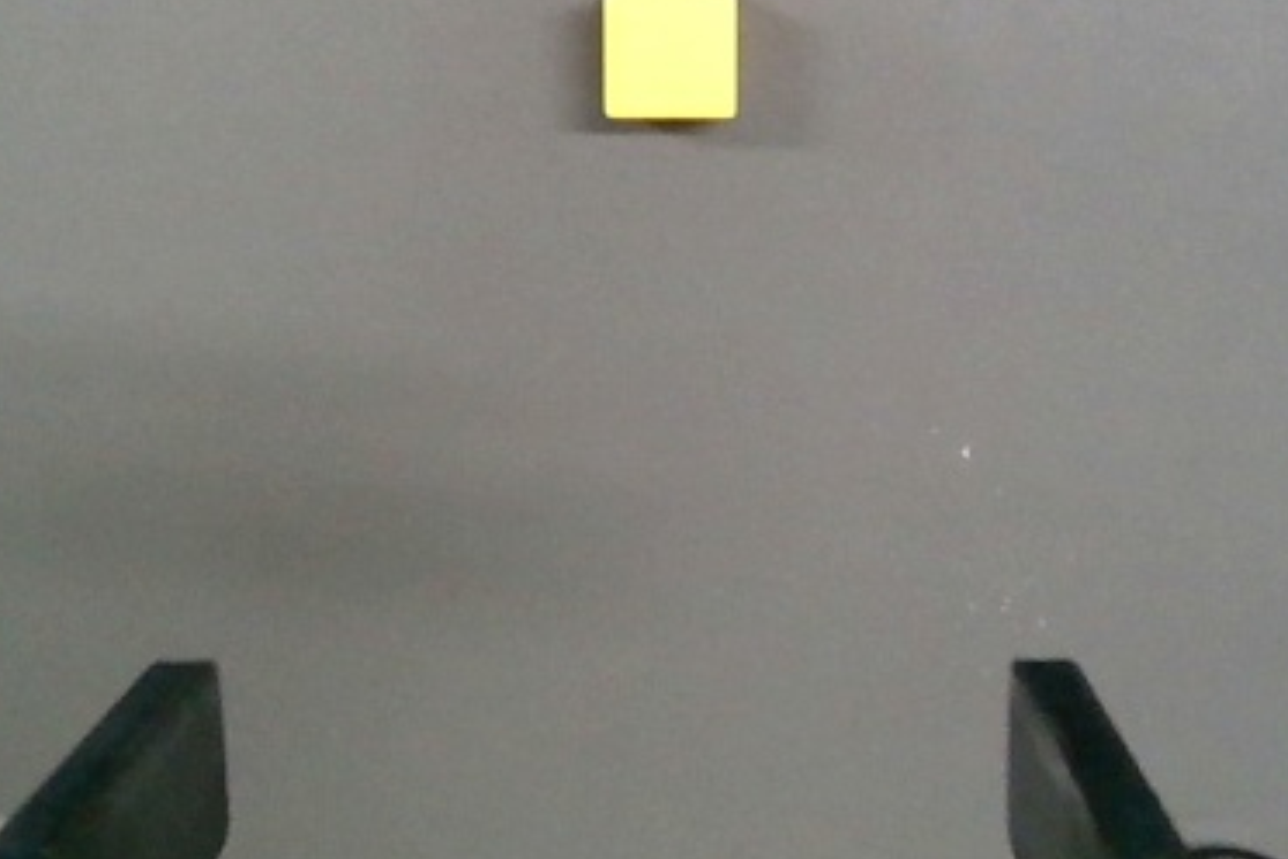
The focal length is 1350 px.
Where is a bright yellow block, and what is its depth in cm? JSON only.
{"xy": [673, 36], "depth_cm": 51.3}
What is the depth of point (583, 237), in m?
0.573
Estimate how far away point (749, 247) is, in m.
0.573
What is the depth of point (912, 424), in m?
0.584
